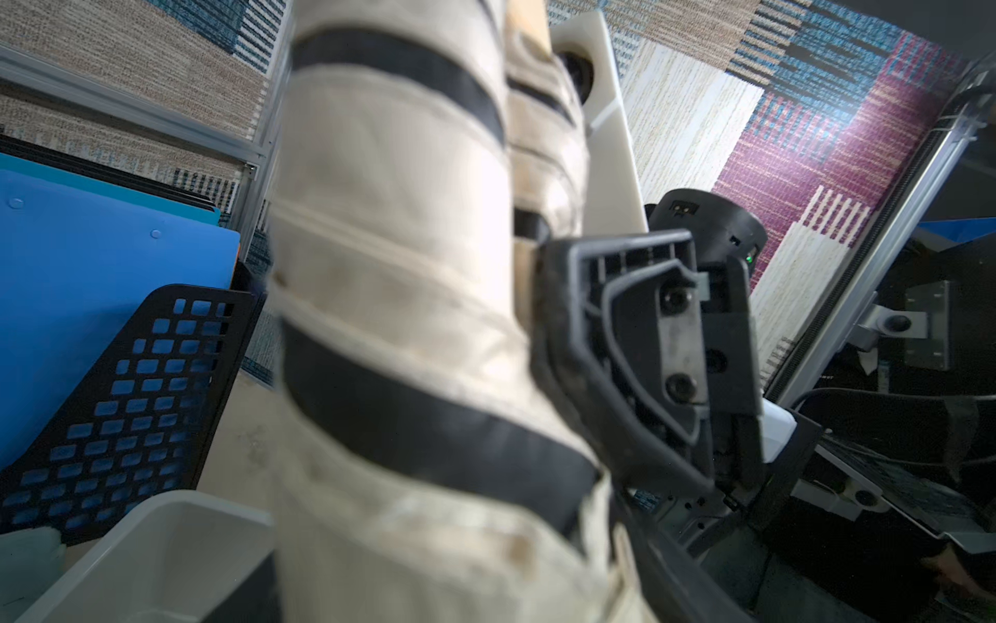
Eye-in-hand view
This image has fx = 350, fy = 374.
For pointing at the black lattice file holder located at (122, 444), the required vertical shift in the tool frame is down.
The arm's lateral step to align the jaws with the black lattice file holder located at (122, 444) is 348mm left.
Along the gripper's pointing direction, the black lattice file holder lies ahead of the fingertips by 180mm.
